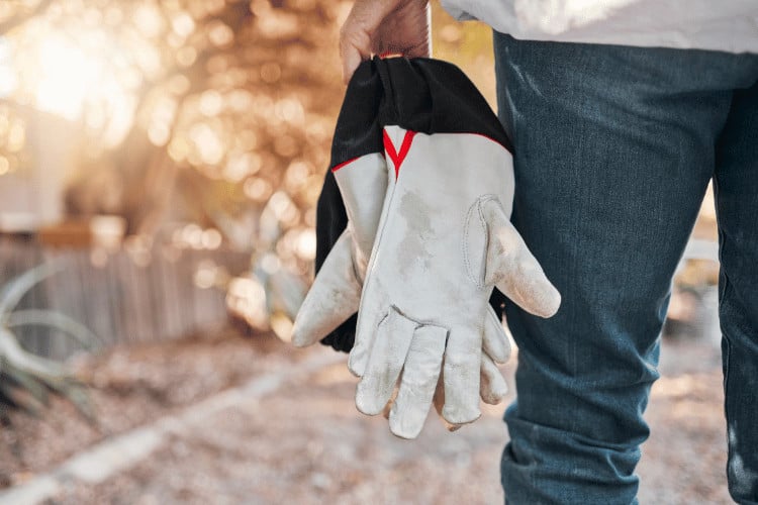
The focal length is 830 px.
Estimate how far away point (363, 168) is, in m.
0.693
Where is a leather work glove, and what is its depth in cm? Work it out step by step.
Position in the image: (440, 249)
Opposite edges: (412, 437), (449, 65)
Size in pixels = sqrt((449 - 412)**2 + (437 - 65)**2) = 374 px
Physical size ~ 30.0 cm
Distance from the camera = focal length * physical size / size in pixels = 830 * 30.0 / 374 = 66.6 cm
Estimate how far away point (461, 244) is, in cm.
66.5
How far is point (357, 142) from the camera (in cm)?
70.0
